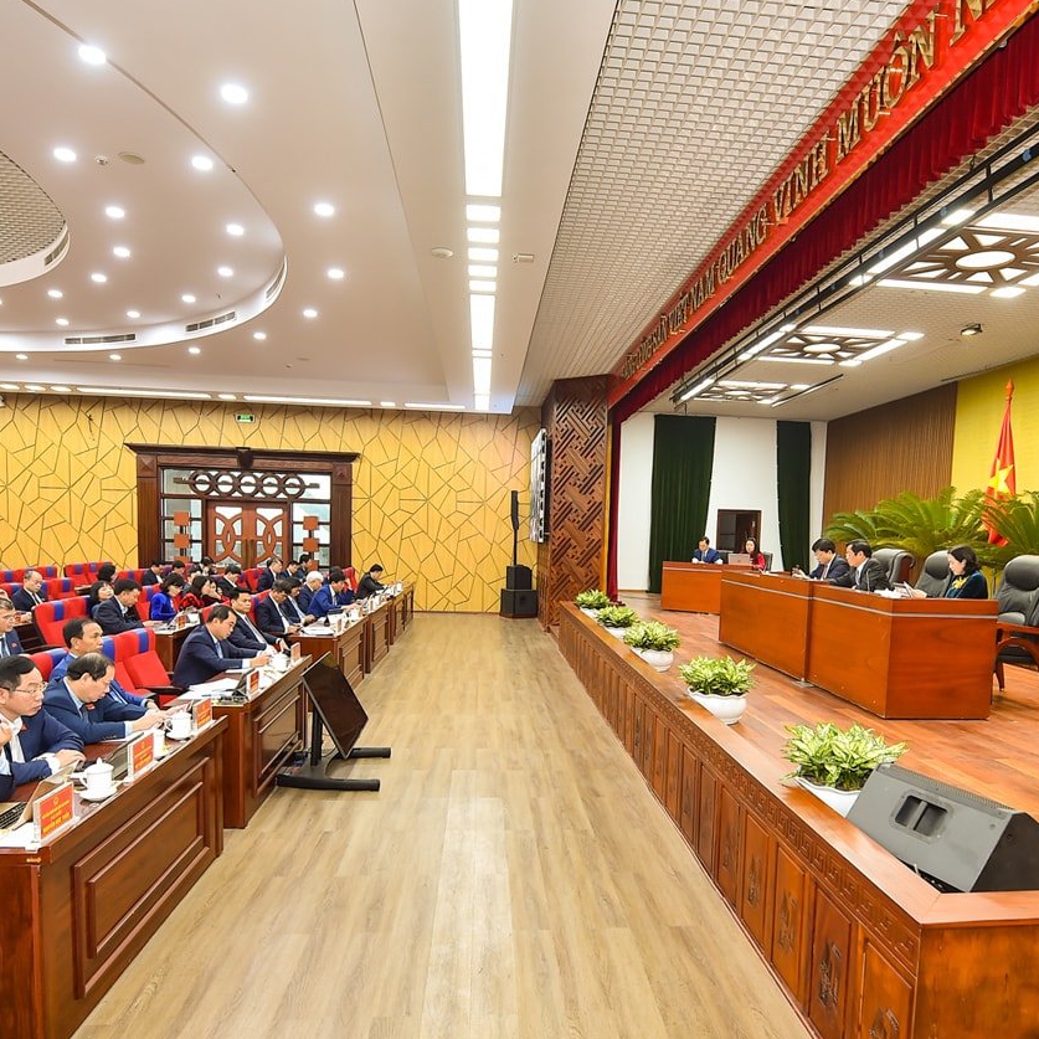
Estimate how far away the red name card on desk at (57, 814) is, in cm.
224.7
